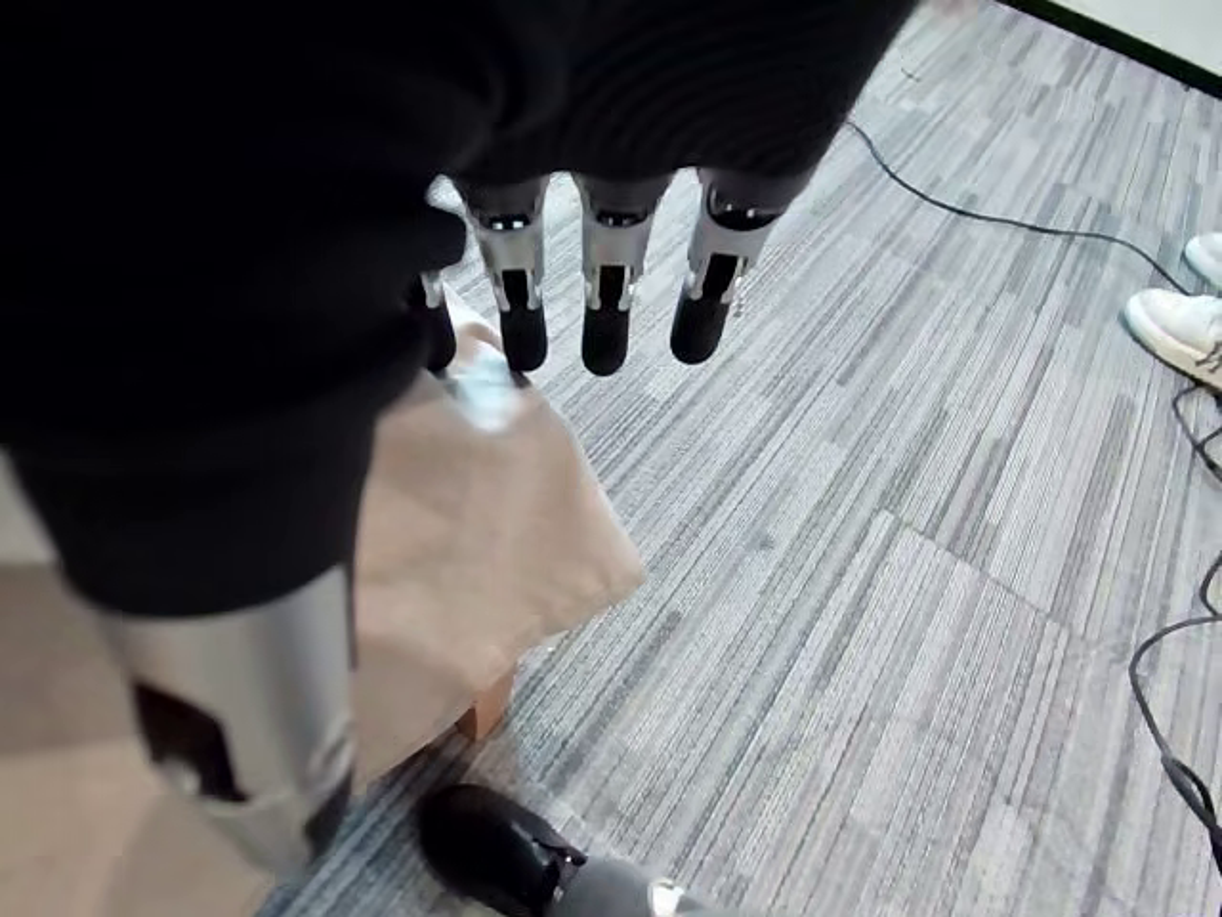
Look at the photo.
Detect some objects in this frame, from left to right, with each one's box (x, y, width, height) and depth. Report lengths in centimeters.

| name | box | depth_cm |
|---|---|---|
| beige cloth | [0, 290, 642, 627] | 69.5 |
| white sneaker | [1123, 288, 99, 104] | 5.3 |

